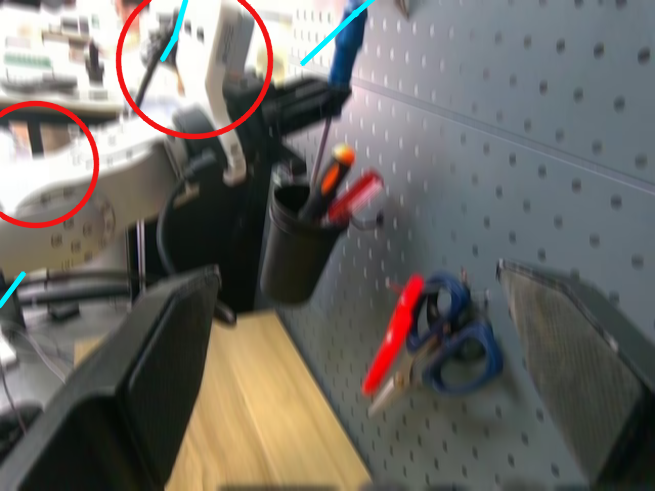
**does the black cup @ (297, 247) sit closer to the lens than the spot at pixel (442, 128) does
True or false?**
false

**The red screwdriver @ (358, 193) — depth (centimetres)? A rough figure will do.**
It's about 38 centimeters away.

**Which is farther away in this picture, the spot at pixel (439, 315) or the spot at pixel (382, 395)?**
the spot at pixel (382, 395)

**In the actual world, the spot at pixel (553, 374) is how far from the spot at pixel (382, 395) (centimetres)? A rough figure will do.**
I get 29 centimeters.

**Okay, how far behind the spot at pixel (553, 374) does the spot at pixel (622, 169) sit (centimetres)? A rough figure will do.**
About 13 centimeters further away.

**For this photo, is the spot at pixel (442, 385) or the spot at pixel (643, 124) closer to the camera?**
The spot at pixel (643, 124) is closest.

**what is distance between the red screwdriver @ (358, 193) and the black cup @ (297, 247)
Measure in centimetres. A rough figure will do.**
Estimated: 8 centimeters.

